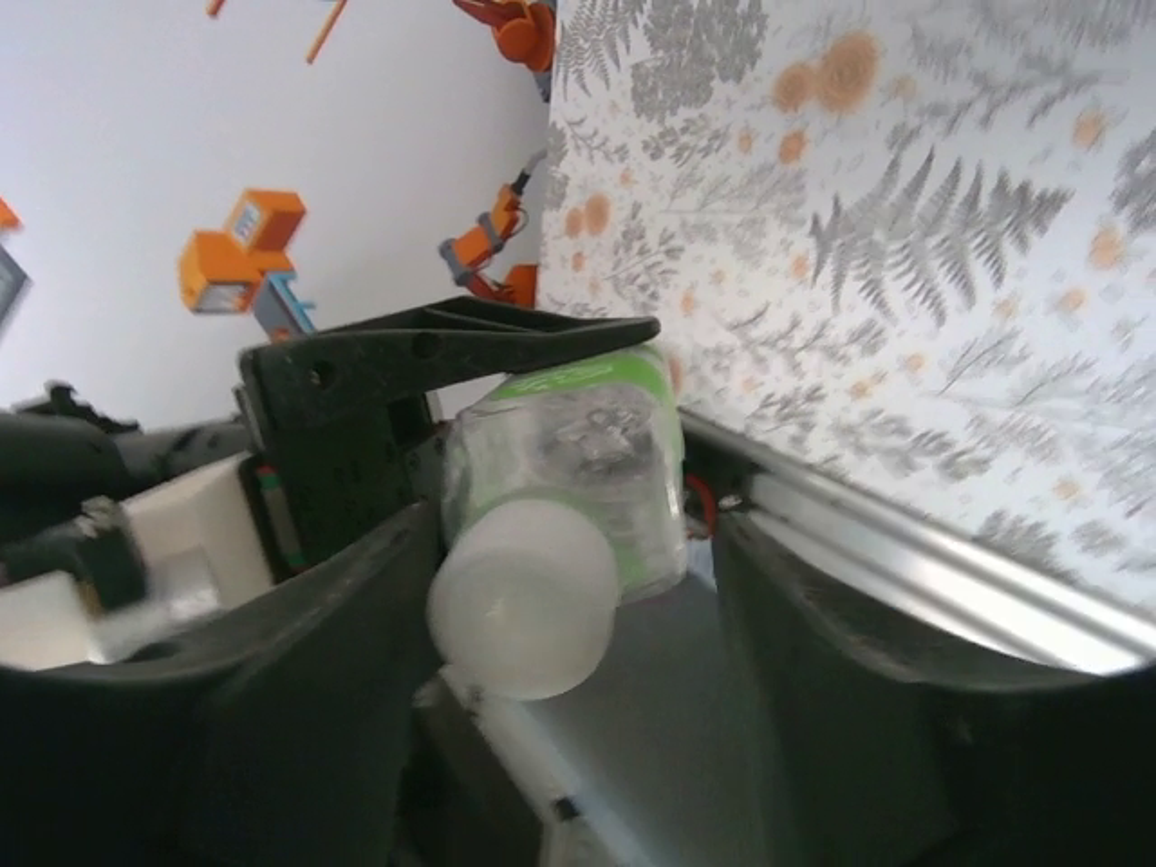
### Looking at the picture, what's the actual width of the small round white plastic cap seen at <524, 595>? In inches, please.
1.2 inches.

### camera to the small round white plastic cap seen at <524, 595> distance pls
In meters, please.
0.118 meters.

